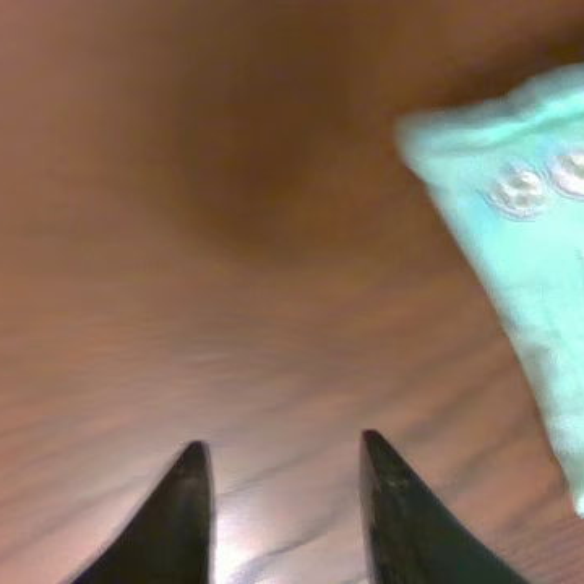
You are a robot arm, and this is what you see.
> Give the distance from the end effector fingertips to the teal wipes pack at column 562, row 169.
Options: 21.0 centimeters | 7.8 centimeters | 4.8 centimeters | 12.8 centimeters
12.8 centimeters
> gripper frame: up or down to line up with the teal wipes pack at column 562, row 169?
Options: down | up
up
